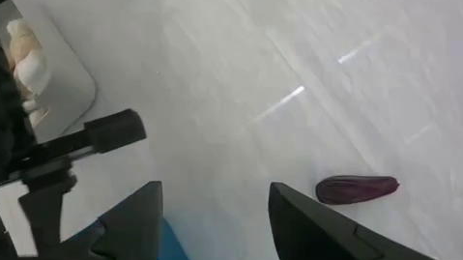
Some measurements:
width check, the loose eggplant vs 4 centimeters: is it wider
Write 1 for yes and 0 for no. 0
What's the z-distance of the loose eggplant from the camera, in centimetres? About 25.1 centimeters
